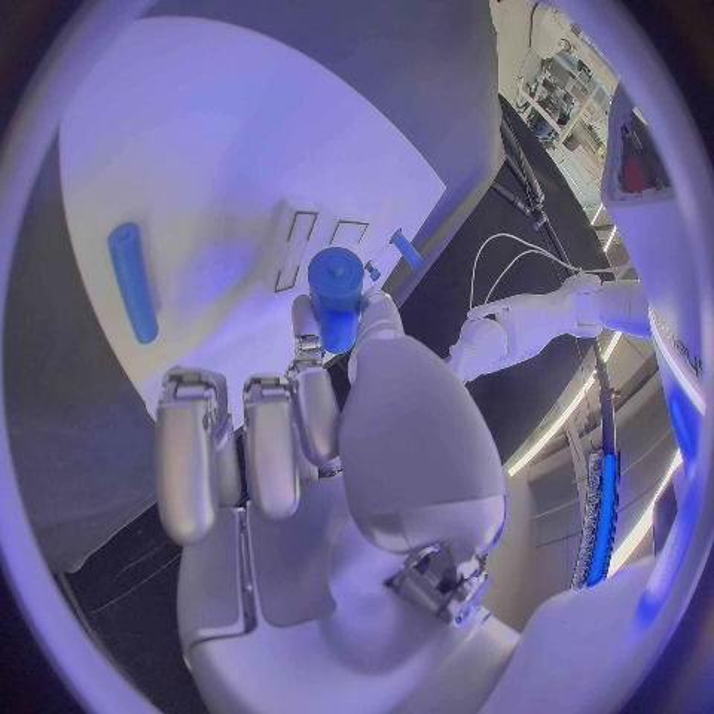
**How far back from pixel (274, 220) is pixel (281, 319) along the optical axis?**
8.6 cm

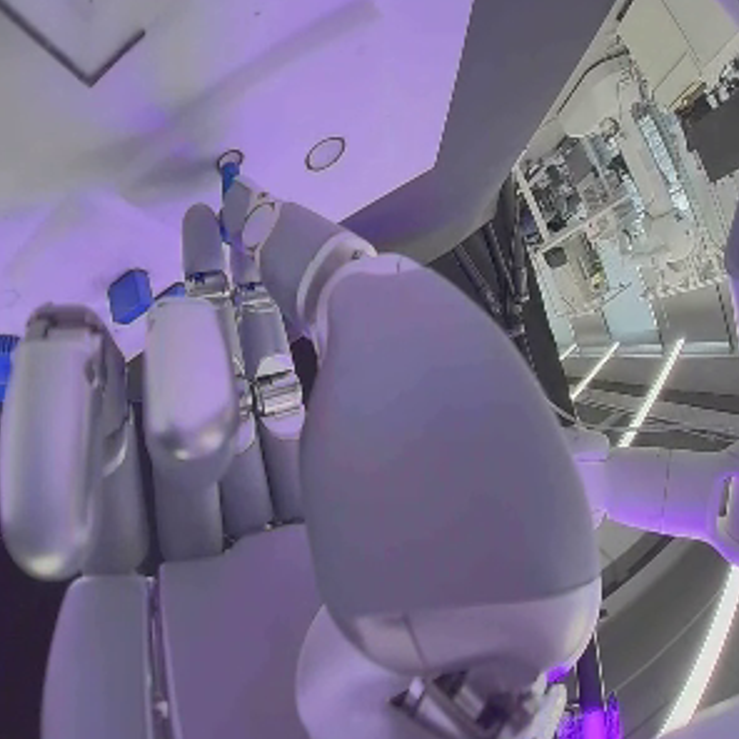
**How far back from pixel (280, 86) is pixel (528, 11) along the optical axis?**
2.3 cm

